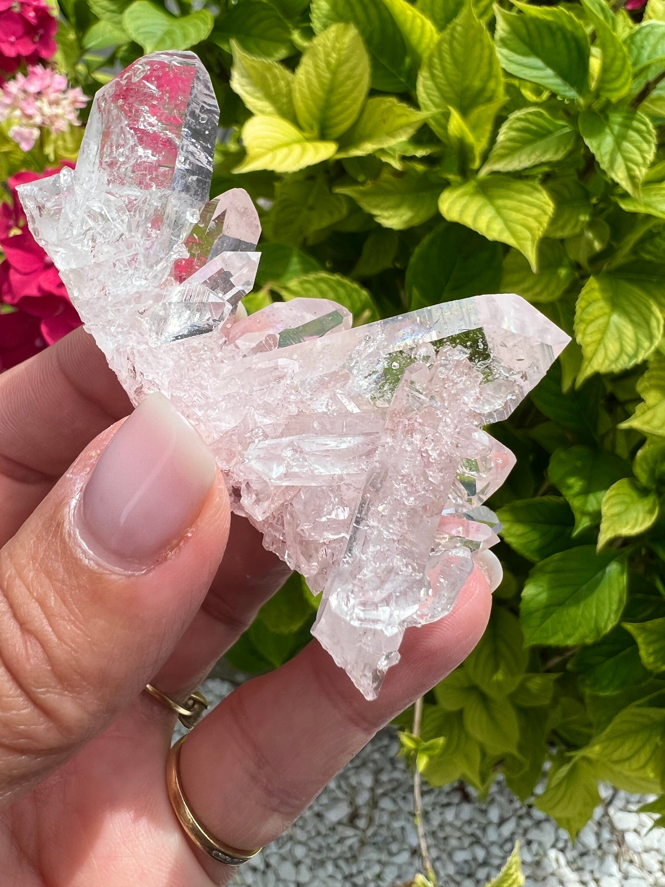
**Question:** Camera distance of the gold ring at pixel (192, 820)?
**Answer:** 5.4 inches

